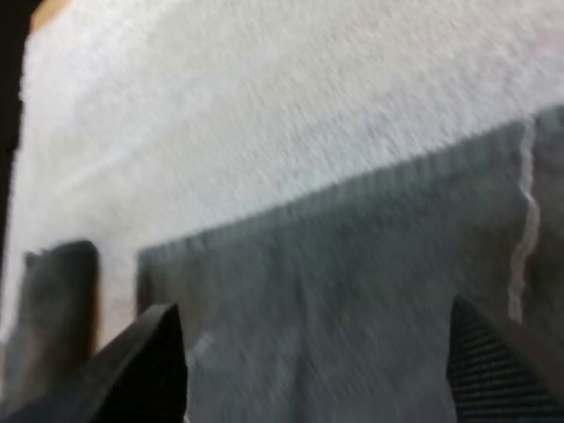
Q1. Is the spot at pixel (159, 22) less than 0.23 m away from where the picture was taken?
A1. no

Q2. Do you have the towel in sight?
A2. yes

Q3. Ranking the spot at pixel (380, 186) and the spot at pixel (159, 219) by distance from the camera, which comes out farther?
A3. Farther: the spot at pixel (159, 219)

